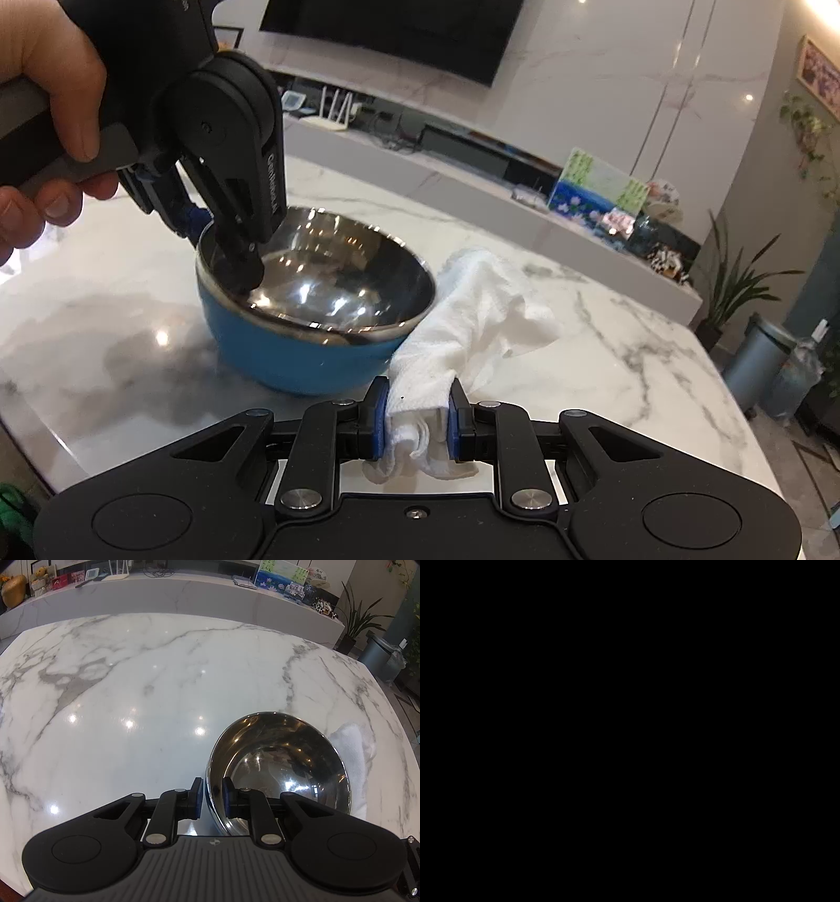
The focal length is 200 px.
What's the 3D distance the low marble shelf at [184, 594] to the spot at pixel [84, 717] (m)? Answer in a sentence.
The direct distance between the low marble shelf at [184, 594] and the spot at pixel [84, 717] works out to 1.217 m.
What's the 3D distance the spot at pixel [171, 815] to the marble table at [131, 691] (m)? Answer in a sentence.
The direct distance between the spot at pixel [171, 815] and the marble table at [131, 691] works out to 0.211 m.
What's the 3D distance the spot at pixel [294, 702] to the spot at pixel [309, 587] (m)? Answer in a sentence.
The direct distance between the spot at pixel [294, 702] and the spot at pixel [309, 587] works out to 1.454 m.
